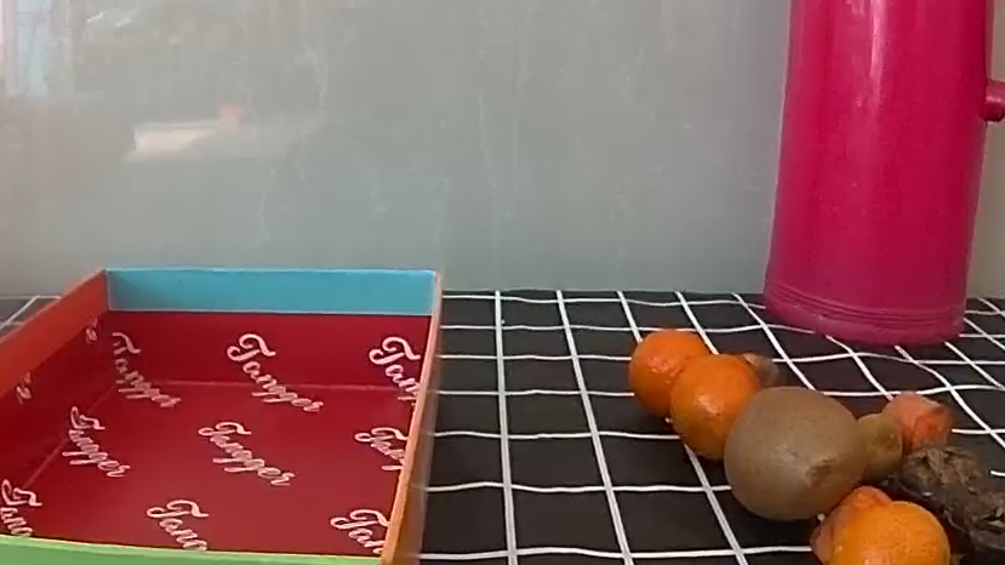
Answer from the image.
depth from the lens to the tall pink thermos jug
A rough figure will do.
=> 48 cm.
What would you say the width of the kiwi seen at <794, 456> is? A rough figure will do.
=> 5 cm.
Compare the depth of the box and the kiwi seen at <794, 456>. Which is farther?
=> The box.
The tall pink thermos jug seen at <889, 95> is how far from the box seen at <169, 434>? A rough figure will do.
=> 42 cm.
